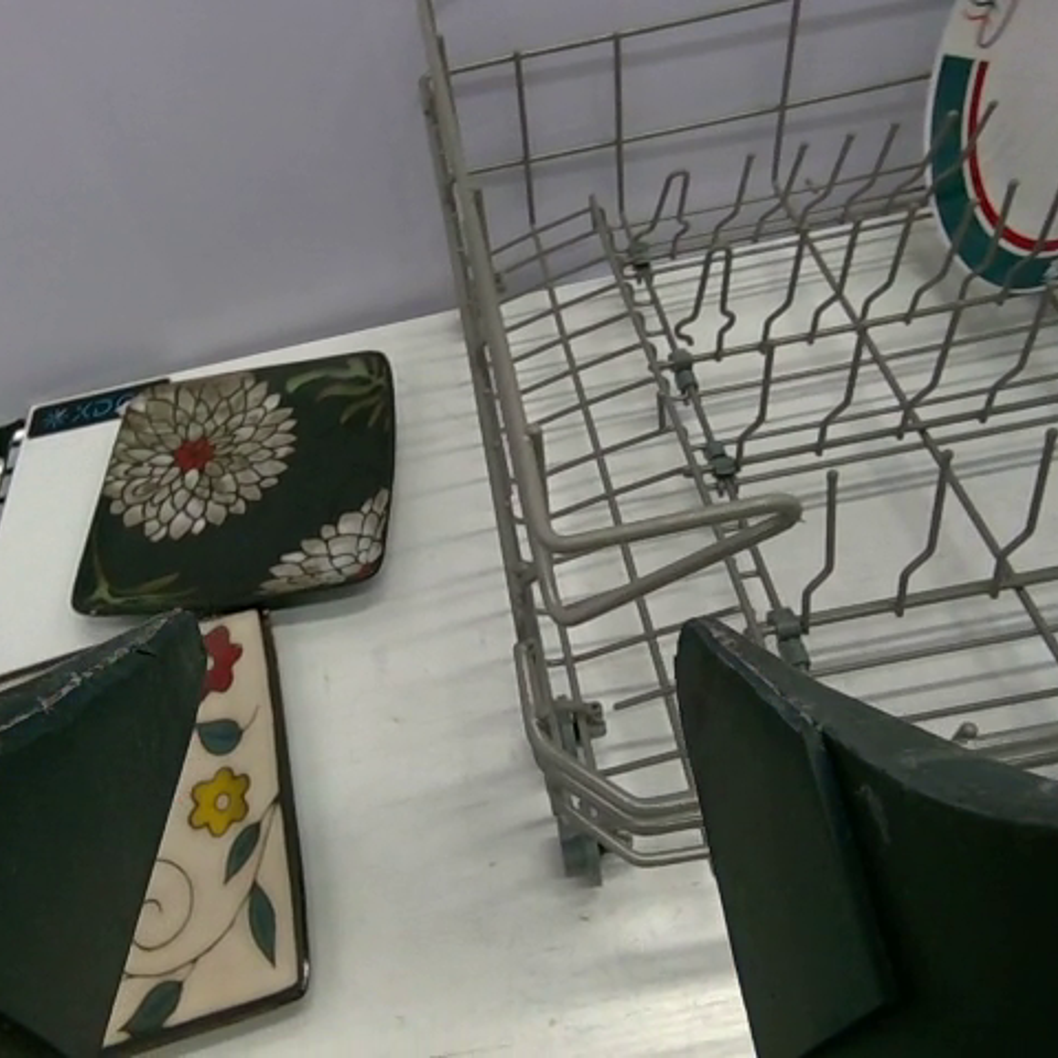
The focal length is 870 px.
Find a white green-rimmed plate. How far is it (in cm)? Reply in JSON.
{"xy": [1048, 89], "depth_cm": 47.1}
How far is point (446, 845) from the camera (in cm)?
40.6
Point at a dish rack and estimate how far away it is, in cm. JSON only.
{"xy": [763, 413], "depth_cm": 49.7}
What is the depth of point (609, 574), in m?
0.470
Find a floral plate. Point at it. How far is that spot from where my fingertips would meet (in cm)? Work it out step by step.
Where the fingertips would meet: at (434, 634), depth ≈ 14.9 cm
Floral plate: at (250, 479), depth ≈ 56.0 cm
Forward = object depth − fingertip depth = 56.0 − 14.9 = 41.1 cm
Right of the fingertips ≈ -13.4 cm
Down from the fingertips ≈ -5.4 cm
Straight-line distance = √(forward² + right² + down²) = √(41.1² + (-13.4)² + (-5.4)²) = 43.6 cm
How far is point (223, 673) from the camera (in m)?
0.472
